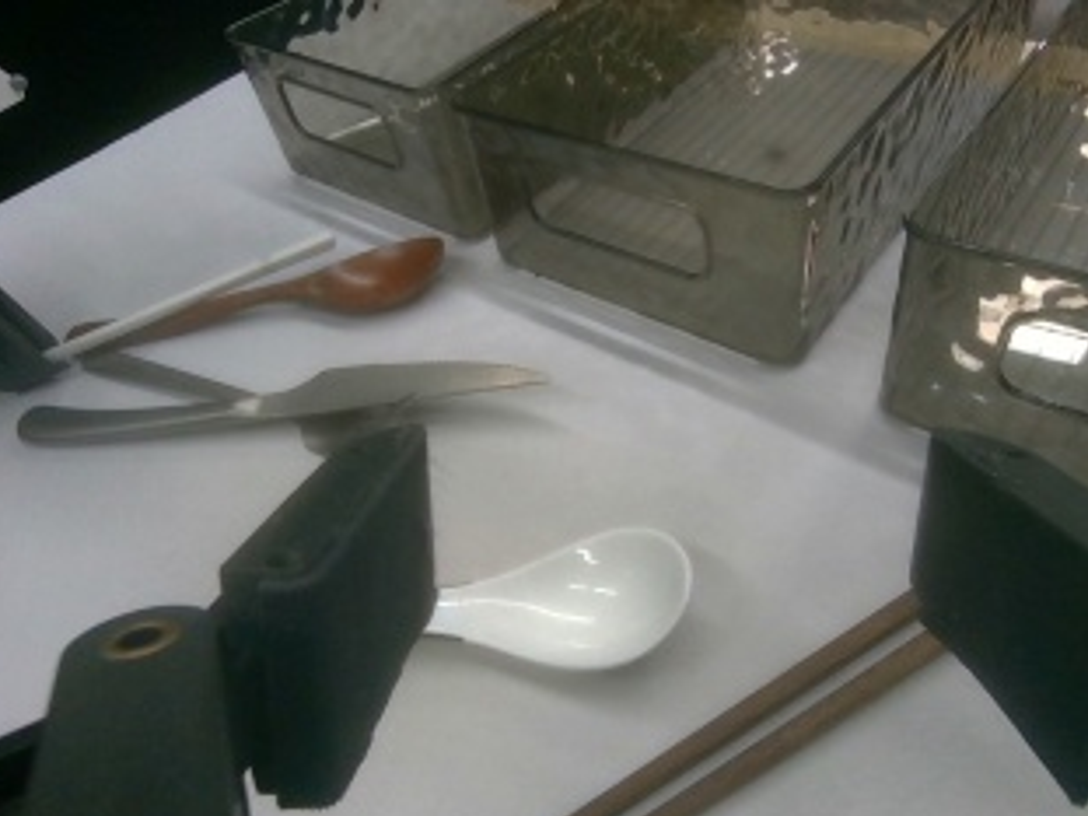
> how wide would u say the white spoon at pixel (x=582, y=607) is
Reply in plain English.
3.4cm or so.
> Taking depth into account, what's the distance between the white spoon at pixel (x=582, y=607) and the brown wooden spoon at pixel (x=379, y=278)? Reply in plain English.
Just about 17.7cm.
> Which sits further from the lens, the white spoon at pixel (x=582, y=607) or the knife at pixel (x=372, y=386)? Reply in plain English.
The knife is the more distant one.
